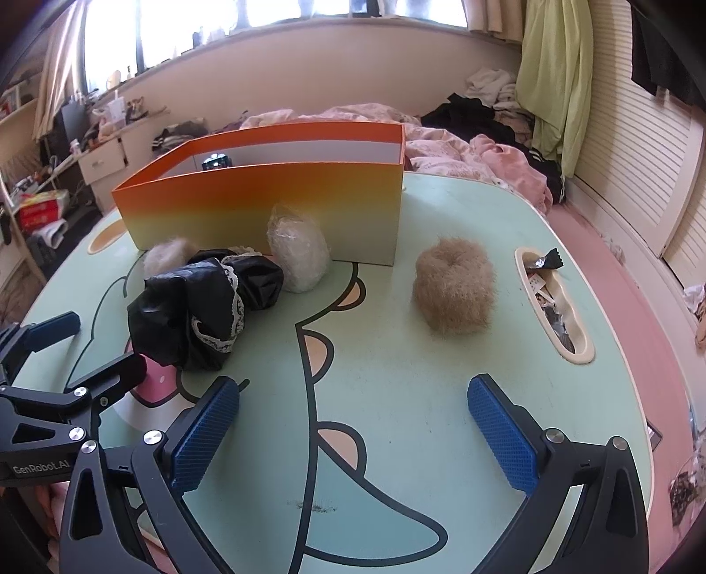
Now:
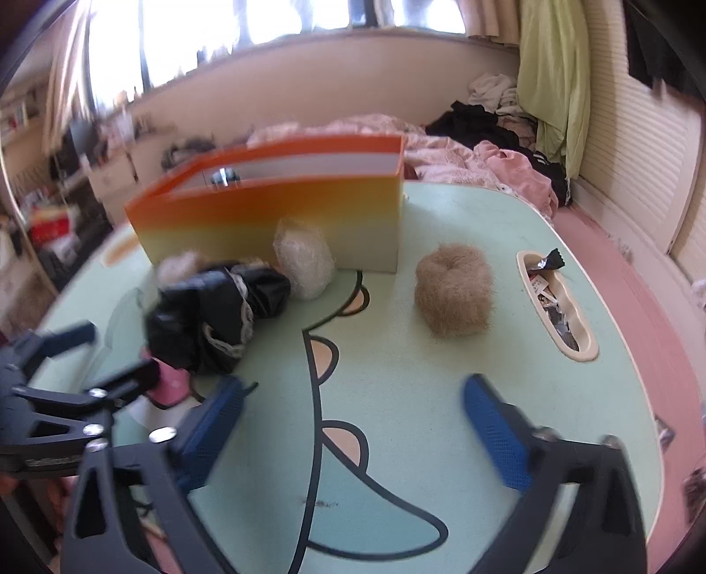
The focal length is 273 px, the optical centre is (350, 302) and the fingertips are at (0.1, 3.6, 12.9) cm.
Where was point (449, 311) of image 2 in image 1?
[451, 309]
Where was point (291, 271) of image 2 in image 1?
[285, 262]
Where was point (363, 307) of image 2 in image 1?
[359, 301]
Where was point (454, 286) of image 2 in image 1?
[457, 284]
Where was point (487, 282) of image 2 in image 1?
[489, 280]
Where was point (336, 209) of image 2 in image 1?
[332, 196]
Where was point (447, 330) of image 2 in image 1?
[446, 327]
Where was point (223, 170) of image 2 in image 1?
[215, 155]
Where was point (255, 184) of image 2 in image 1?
[248, 169]
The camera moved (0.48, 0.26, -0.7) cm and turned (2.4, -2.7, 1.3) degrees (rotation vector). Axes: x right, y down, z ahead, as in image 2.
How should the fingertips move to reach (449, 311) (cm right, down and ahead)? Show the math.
In image 1: (451, 309)
Lens distortion: small
With the camera's turn undone = (451, 309) rotated by (-2.4, 2.7, -1.3) degrees = (466, 318)
Disparity in x = 466 - 449 = 17 px
Pixels from centre = 466 - 350 = 116 px
Depth = (focal length * move right - pixels from centre * move ahead) / disparity = (273 * 0.48 - 116 * (-0.7)) / 17 = (131.04 - (-81.2)) / 17 = 212.24 / 17 = 12.5 cm
Right of the camera ~ 4.7 cm
Down from the camera ~ 0.4 cm
From the fingertips = (right, down, depth) - fingertips = (4.7, 0.4, 12.5) - (0.1, 3.6, 12.9) = (4.6, -3.2, -0.4) cm
Between the fingers? no
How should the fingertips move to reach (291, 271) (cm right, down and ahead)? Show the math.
In image 1: (285, 262)
Lens distortion: small
With the camera's turn undone = (285, 262) rotated by (-2.4, 2.7, -1.3) degrees = (298, 275)
Disparity in x = 298 - 291 = 7 px, too small to triangulate
Depth ~ 15.3 cm
Right of the camera = (x - centre x) * depth / focal length = (291 - 350) * 15.3 / 273 = -3.3 cm
Down from the camera = (y - centre y) * depth / focal length = (271 - 302) * 15.3 / 273 = -1.7 cm
From the fingertips = (right, down, depth) - fingertips = (-3.3, -1.7, 15.3) - (0.1, 3.6, 12.9) = (-3.4, -5.3, 2.4) cm
Between the fingers? no
